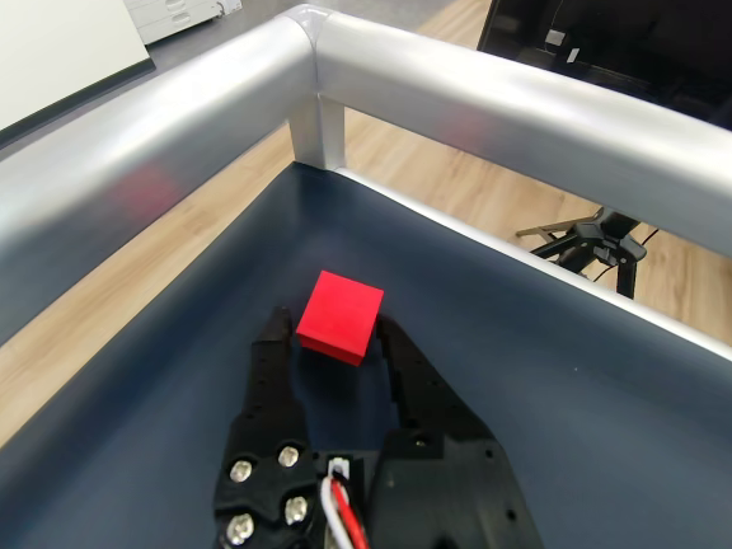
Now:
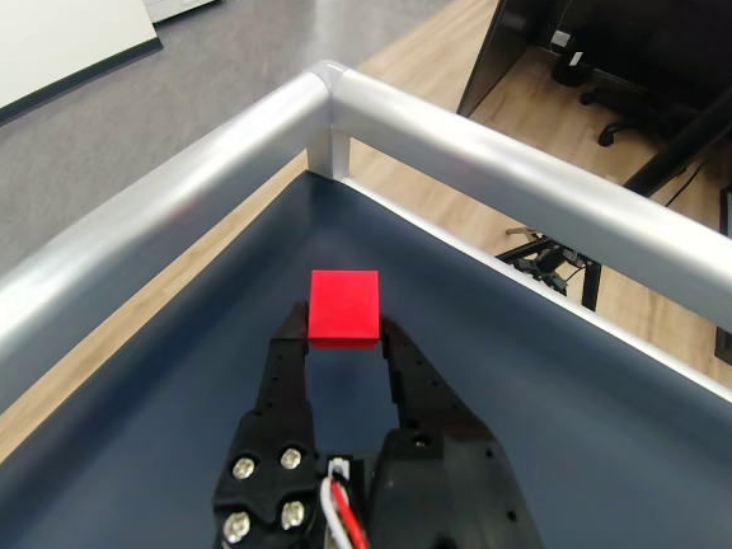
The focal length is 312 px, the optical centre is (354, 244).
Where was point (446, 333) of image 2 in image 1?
[484, 357]
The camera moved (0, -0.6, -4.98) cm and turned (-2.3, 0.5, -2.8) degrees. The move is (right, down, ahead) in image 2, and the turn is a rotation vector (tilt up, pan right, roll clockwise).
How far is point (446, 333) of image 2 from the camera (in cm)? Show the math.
Match in image 1: (484, 357)
Lens distortion: small
Corrected for the turn = (484, 357) rotated by (2.3, -0.5, 2.8) degrees = (474, 349)
Shift in x = 474 - 446 = 28 px
Pixels from centre = 474 - 354 = 120 px
Depth = (focal length × move right - pixels from centre × move ahead) / shift = (312 × 0 - 120 × (-4.98)) / 28 = (0 - (-597.6)) / 28 = 597.6 / 28 = 21.3 cm
